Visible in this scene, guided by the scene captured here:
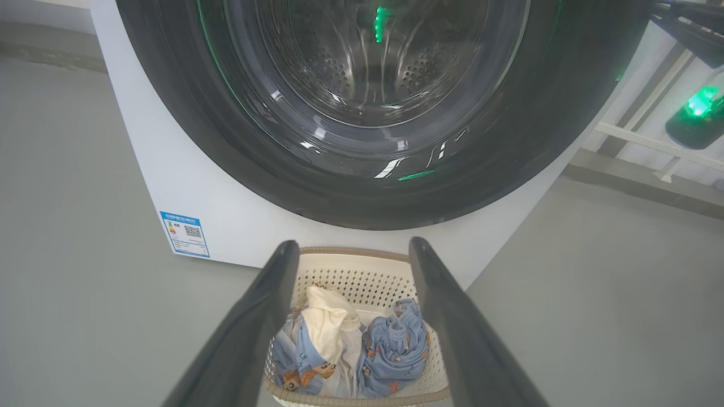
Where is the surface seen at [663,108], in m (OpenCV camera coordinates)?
(1.152, -0.345, 0.996)

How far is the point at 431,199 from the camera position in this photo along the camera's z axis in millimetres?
348

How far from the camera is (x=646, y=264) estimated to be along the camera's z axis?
80.3 centimetres

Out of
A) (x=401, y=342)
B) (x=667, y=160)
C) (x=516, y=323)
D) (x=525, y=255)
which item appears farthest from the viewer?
(x=667, y=160)

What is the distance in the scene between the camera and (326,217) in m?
0.382

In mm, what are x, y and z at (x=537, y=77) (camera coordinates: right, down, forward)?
(172, -117, 265)

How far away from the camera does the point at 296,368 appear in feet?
1.245

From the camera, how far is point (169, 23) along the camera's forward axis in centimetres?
25.6

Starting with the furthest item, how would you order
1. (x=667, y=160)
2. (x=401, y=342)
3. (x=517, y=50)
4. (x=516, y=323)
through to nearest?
1. (x=667, y=160)
2. (x=516, y=323)
3. (x=401, y=342)
4. (x=517, y=50)

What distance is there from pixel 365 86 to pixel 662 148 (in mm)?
1405

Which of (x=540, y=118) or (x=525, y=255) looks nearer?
(x=540, y=118)

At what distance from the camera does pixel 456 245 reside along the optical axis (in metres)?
0.464

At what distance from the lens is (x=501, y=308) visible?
59.3 cm

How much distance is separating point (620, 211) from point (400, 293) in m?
1.040

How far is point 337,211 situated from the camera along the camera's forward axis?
1.223 feet

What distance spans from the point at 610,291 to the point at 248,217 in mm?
879

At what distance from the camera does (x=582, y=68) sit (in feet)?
0.803

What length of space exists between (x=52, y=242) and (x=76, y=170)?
0.772ft

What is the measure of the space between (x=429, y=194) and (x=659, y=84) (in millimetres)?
1246

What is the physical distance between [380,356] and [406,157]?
0.301 meters

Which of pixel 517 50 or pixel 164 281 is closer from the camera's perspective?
pixel 517 50

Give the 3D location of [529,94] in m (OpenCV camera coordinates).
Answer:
(0.169, -0.105, 0.275)
